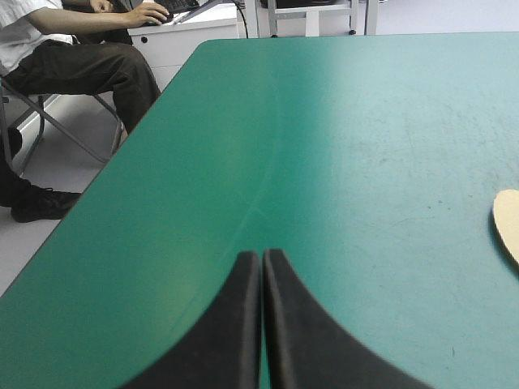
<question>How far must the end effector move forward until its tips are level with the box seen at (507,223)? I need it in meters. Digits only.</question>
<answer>0.207</answer>
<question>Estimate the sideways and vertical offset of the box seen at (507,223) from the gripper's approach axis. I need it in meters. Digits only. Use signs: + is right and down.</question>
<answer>[+0.215, +0.090]</answer>
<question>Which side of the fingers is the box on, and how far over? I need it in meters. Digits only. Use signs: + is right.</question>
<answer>+0.215</answer>
